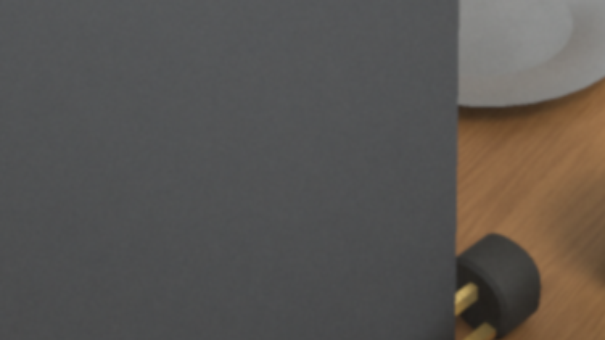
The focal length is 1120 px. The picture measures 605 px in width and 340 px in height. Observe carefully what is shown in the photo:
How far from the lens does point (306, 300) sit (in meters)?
0.396

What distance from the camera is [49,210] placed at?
300 mm

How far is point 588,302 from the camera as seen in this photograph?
0.525 metres

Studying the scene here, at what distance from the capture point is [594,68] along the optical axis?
63.5 cm

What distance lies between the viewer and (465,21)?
0.695 meters

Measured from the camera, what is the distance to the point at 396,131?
0.379 meters
